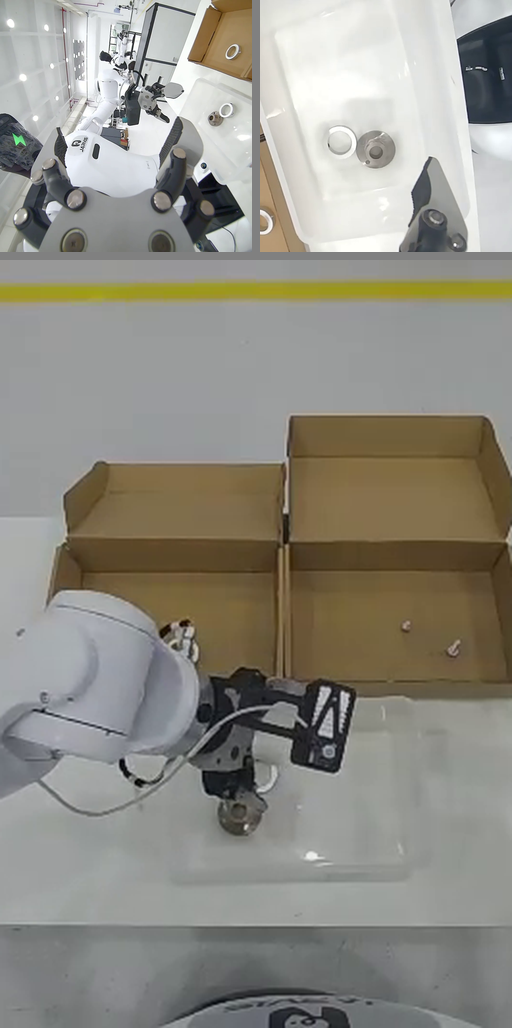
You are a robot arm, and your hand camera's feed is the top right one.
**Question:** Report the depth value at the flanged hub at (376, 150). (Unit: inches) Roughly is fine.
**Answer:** Estimated at 12 inches.

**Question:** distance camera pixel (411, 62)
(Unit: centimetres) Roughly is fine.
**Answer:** The depth is 31 centimetres.

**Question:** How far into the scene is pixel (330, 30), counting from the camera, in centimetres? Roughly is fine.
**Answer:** Depth: 30 centimetres.

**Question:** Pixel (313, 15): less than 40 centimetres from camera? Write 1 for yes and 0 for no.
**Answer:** 1

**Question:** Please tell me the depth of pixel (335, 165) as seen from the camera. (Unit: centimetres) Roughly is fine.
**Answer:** It's 32 centimetres away.

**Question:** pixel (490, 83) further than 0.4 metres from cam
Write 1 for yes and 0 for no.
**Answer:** 1

